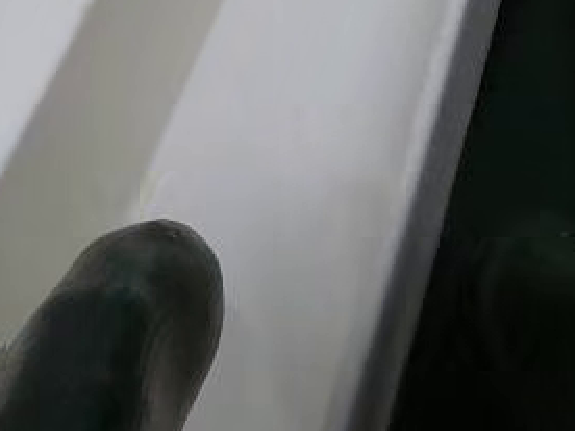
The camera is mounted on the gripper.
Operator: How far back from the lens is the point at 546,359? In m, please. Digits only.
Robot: 0.082
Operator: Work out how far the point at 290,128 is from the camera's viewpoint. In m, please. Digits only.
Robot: 0.145
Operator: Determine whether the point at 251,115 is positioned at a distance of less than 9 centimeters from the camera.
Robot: No.
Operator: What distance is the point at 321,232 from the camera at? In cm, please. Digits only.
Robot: 12.7
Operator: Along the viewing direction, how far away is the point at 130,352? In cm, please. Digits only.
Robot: 6.7
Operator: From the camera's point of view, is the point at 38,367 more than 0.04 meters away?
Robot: Yes.
